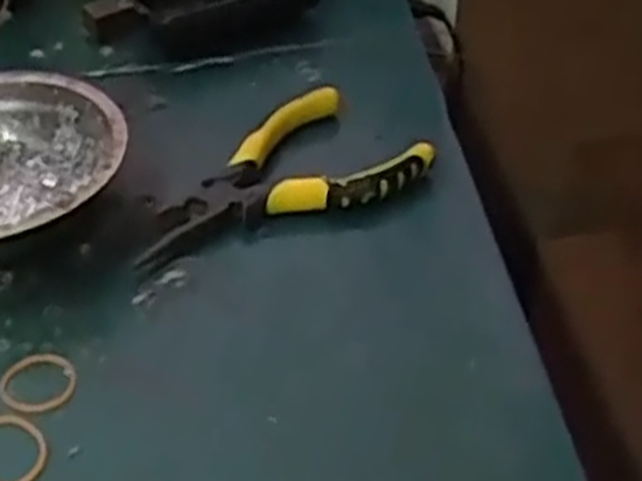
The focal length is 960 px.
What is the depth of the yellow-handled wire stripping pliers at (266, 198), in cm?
44.8
